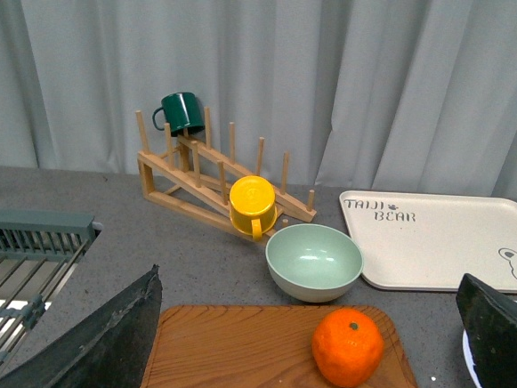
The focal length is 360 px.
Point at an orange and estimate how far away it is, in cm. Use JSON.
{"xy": [348, 344], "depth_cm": 35.1}
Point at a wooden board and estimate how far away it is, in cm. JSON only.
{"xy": [230, 365], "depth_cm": 39.7}
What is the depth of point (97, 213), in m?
0.653
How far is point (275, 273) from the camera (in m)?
0.462
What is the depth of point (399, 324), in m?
0.473
